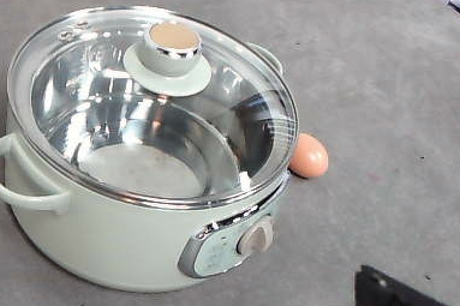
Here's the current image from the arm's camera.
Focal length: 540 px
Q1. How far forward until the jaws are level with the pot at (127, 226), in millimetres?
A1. 234

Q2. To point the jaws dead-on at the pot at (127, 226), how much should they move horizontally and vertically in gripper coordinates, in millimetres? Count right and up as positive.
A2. (-32, -96)

